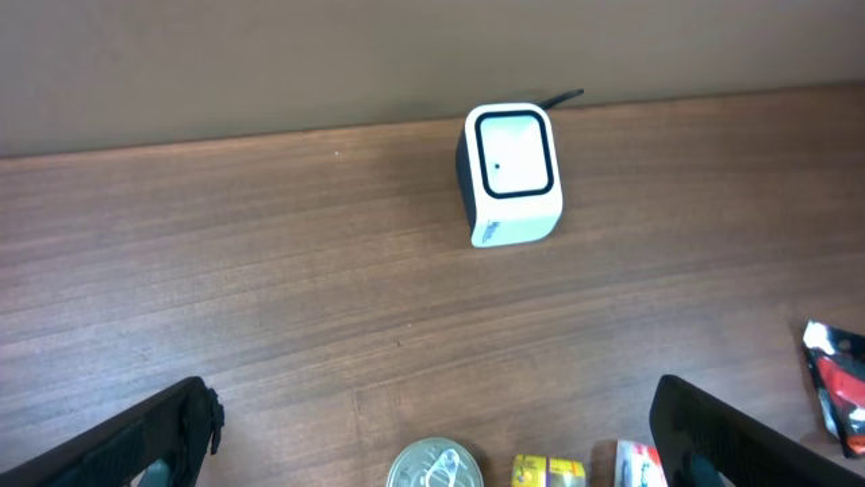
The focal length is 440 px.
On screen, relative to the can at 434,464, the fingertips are higher.
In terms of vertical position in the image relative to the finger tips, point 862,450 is further down.
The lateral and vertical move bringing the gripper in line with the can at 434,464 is 0.1 cm right and 23.1 cm down.
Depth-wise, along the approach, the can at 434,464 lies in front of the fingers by 15.9 cm.
